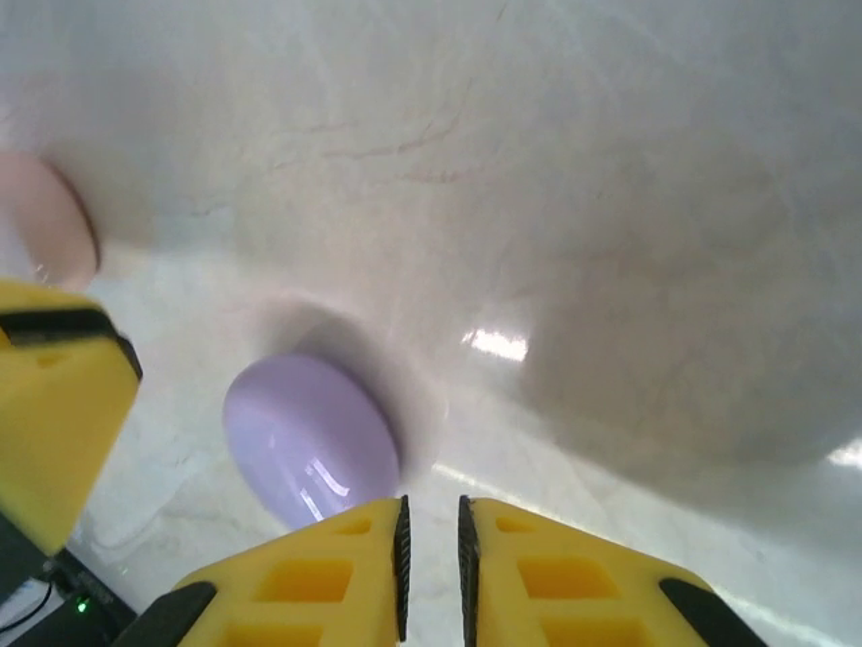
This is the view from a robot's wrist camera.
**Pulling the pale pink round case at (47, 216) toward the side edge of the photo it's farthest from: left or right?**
right

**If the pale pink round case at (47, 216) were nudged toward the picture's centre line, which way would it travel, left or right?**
right

